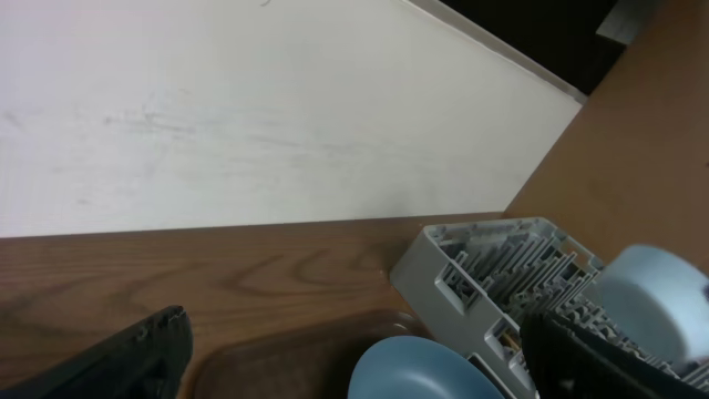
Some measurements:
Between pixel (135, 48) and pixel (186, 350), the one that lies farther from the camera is pixel (135, 48).
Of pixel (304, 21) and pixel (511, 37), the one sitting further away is pixel (511, 37).
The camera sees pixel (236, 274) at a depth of 45.1 cm.
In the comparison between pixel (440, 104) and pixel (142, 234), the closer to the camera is pixel (142, 234).
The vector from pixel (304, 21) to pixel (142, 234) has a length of 32.4 cm.
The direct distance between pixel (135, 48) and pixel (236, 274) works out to 27.0 cm.
